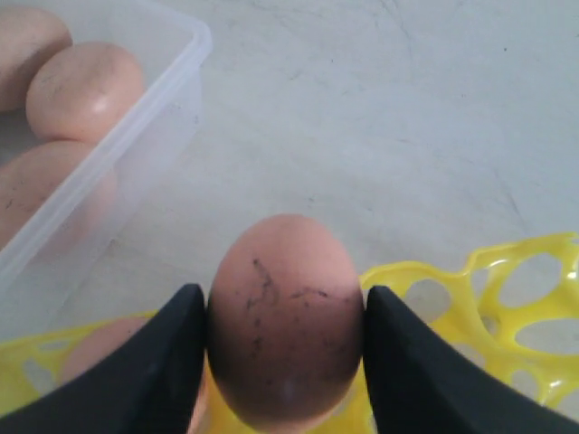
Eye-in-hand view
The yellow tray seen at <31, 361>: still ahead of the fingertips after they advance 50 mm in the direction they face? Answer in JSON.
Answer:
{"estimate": false}
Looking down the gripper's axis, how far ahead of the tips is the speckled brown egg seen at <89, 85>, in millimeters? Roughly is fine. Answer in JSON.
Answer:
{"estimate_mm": 94}
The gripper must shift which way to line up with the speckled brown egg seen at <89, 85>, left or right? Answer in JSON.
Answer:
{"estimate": "left"}
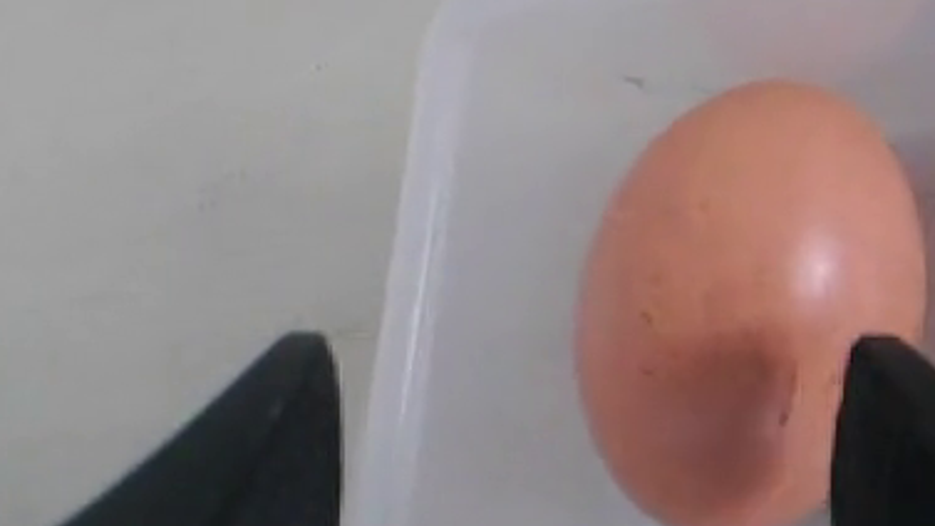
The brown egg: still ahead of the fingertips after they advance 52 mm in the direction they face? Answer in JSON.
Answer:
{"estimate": false}
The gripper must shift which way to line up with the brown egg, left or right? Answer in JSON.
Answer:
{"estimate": "right"}
